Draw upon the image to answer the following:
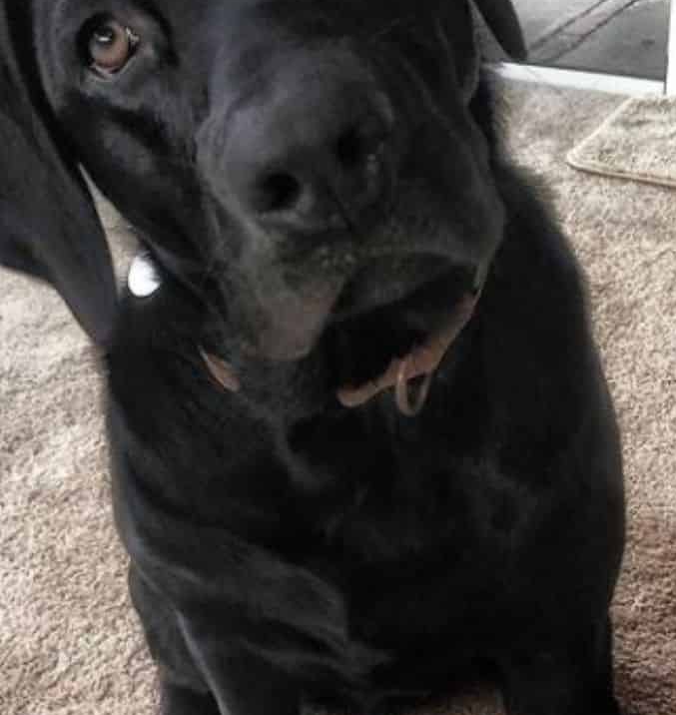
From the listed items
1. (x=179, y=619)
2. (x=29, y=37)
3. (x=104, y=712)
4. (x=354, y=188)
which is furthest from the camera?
(x=104, y=712)

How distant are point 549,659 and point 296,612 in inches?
7.7

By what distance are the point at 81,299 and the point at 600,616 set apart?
0.46 meters

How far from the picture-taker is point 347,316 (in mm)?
799

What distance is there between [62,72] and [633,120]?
6.23ft

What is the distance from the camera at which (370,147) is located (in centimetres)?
68

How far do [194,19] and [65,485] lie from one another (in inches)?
36.9

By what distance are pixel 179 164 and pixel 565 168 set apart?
1.65 m

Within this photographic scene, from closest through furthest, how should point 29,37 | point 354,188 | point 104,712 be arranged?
1. point 354,188
2. point 29,37
3. point 104,712

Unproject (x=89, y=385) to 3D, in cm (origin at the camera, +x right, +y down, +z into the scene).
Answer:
(-35, 4, 177)

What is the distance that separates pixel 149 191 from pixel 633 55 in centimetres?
222

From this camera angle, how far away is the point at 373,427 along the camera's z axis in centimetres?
88

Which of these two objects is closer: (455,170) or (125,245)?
(455,170)

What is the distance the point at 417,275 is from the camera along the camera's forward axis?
0.76m

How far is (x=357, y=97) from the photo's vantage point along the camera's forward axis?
0.67m

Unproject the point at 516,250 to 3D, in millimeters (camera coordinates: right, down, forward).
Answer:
(131, -79, 922)

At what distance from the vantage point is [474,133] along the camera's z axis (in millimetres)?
827

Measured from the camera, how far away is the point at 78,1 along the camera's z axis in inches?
30.7

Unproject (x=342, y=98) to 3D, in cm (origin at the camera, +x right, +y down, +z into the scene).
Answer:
(0, -14, 66)

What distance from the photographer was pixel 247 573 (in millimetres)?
896

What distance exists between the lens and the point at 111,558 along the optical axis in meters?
1.46

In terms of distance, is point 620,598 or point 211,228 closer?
point 211,228
